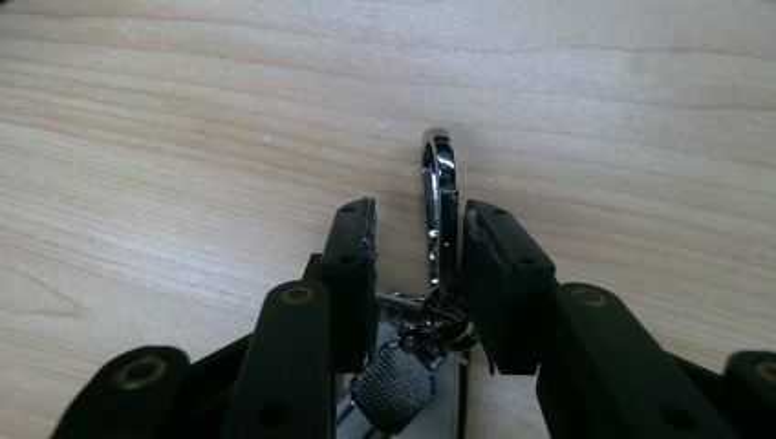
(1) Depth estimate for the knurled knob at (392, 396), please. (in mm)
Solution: ~80mm
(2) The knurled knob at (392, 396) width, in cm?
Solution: ~1.6cm
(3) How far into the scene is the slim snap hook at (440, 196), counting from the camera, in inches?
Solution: ~3.5in
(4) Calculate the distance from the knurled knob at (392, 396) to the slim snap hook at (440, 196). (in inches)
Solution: ~1.7in
